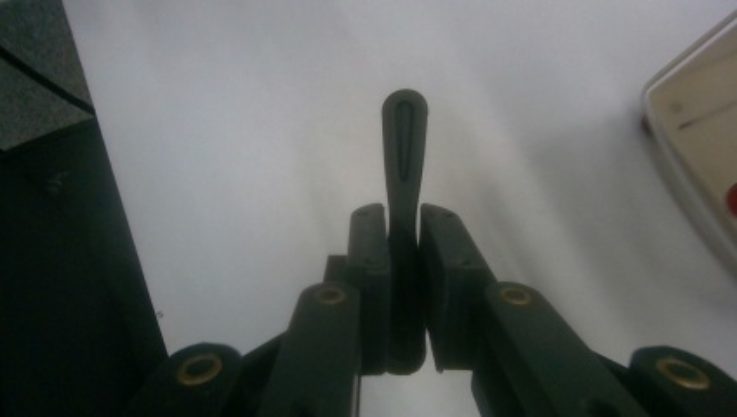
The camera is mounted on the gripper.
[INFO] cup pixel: Not in the image
[INFO] depth at the thin black handle seen at <404, 148>: 9 cm
